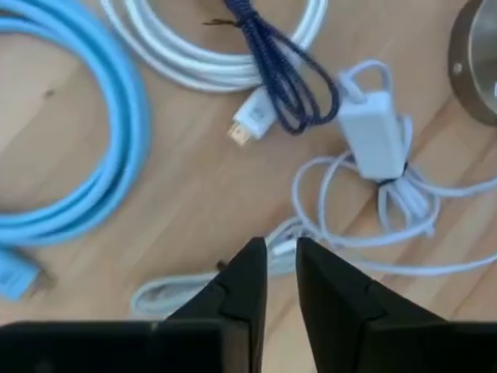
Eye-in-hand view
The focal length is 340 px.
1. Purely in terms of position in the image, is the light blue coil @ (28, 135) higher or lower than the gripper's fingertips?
higher
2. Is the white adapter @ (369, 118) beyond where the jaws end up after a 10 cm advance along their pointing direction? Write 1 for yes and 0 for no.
0
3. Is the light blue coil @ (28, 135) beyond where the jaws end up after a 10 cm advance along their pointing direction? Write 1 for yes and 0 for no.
0
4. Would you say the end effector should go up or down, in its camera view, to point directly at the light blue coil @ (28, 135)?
up
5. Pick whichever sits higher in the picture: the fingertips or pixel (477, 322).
the fingertips
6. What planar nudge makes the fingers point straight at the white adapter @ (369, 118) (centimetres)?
right: 5.0 cm and up: 3.2 cm
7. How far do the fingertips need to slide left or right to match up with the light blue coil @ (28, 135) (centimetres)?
left: 12.6 cm
